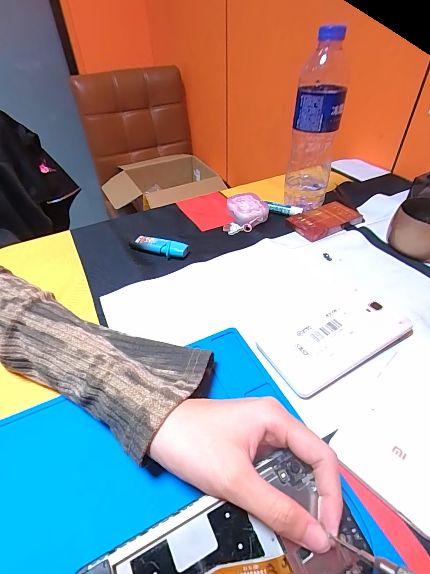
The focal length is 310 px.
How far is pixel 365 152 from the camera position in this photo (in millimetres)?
642

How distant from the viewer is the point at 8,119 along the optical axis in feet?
2.414

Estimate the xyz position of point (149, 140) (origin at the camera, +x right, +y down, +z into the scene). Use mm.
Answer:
(-264, -585, 1225)

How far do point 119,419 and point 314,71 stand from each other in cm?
44.8

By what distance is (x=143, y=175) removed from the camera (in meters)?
1.184

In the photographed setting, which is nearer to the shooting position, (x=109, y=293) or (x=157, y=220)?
(x=109, y=293)

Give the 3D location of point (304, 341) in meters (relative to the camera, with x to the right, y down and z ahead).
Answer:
(0.084, 0.051, 0.286)

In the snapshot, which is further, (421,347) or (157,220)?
(157,220)

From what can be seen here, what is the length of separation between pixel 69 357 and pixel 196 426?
0.113 meters

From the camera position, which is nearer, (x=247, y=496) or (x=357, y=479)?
(x=247, y=496)

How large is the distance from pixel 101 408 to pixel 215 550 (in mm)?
111

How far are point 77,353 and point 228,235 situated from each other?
283 mm

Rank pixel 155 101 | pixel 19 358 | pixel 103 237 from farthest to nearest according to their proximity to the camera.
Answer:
pixel 155 101 > pixel 103 237 > pixel 19 358

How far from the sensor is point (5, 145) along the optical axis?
28.99 inches

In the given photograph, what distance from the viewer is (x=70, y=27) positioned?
1.262 meters

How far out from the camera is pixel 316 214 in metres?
0.454

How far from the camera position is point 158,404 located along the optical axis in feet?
0.645

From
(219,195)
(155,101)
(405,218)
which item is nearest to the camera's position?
(405,218)

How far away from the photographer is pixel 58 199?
0.832 metres

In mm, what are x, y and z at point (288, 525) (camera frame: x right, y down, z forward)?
(38, 122, 157)

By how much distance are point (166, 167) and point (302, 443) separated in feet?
3.877

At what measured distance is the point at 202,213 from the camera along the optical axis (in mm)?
508

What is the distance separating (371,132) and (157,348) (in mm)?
586
